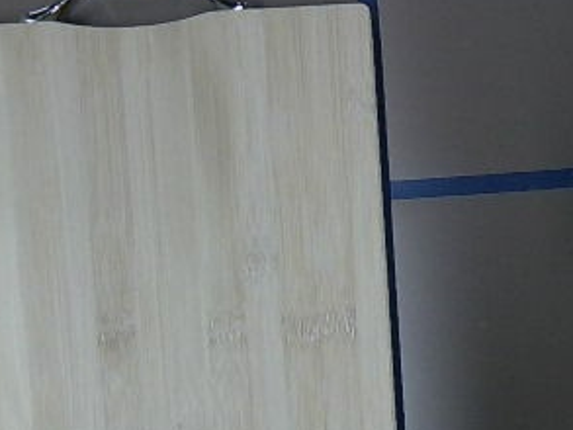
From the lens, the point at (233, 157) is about 47.0 cm away.
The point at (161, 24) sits 47.5 cm from the camera.
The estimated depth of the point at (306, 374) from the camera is 47.0 cm.
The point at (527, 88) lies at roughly 45.6 cm from the camera.
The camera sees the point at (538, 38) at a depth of 45.4 cm.
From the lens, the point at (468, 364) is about 46.7 cm away.
